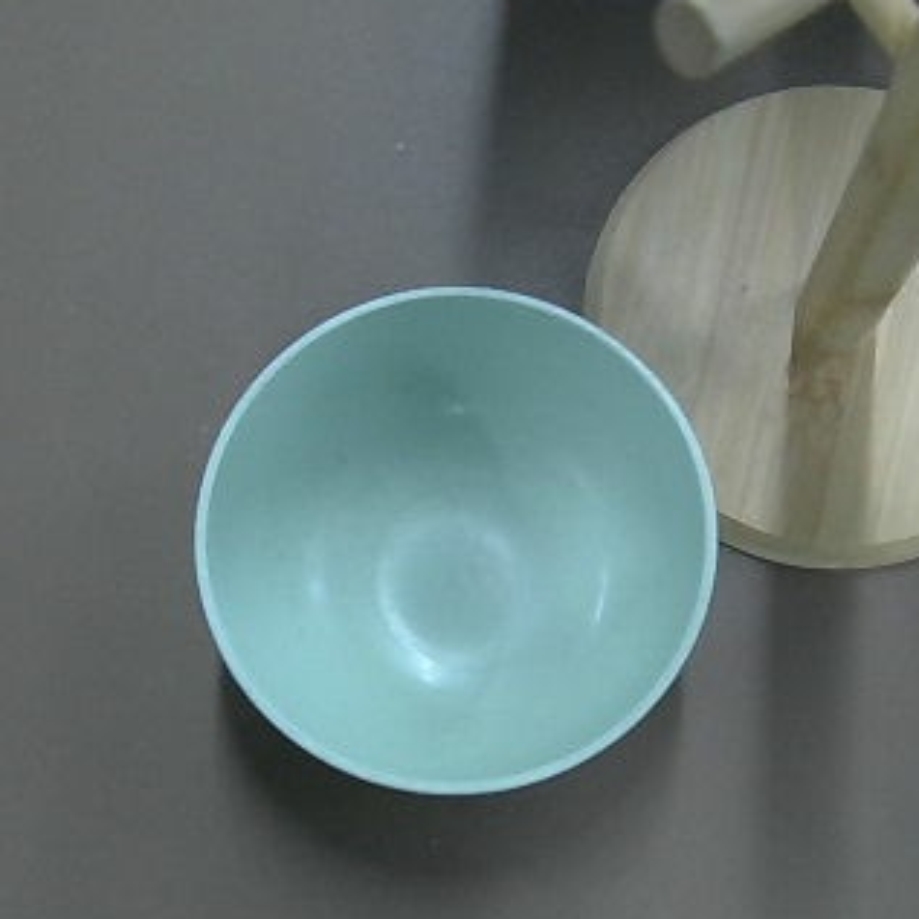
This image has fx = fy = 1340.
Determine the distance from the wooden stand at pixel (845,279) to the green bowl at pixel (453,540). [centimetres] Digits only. 13.0
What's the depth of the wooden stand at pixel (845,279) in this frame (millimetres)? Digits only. 347
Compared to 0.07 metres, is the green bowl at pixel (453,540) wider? yes
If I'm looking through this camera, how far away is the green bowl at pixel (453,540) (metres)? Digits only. 0.391
